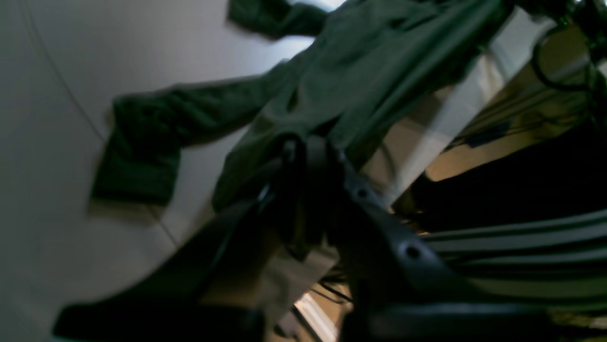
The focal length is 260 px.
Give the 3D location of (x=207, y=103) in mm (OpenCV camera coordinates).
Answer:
(-99, -68, 252)

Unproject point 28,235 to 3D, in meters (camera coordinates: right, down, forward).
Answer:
(-0.189, 0.041, 0.170)

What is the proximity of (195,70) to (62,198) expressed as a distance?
155 millimetres

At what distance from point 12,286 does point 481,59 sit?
728mm

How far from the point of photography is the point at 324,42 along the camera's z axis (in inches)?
12.42

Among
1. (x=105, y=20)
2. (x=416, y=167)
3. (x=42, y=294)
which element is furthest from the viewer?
(x=416, y=167)

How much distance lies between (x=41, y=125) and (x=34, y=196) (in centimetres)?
5.5

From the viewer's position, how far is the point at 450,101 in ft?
1.432

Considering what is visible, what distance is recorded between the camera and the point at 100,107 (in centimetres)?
21.2

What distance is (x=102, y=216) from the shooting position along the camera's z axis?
191 mm

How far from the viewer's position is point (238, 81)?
0.273m

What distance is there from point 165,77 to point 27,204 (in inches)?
5.64

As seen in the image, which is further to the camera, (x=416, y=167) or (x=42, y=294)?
(x=416, y=167)

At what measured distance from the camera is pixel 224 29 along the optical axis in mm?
285

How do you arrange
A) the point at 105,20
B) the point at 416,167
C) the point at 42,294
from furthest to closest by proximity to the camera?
the point at 416,167 → the point at 105,20 → the point at 42,294

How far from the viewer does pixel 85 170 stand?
0.194 metres

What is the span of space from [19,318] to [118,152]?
0.123 metres

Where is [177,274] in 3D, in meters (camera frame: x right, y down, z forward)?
(-0.029, 0.022, 0.057)

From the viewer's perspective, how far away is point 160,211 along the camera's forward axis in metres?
0.209

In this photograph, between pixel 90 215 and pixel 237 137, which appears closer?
pixel 90 215

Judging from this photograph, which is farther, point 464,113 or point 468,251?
point 464,113

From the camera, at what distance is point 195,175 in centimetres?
23.1

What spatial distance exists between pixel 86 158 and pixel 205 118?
0.320 feet
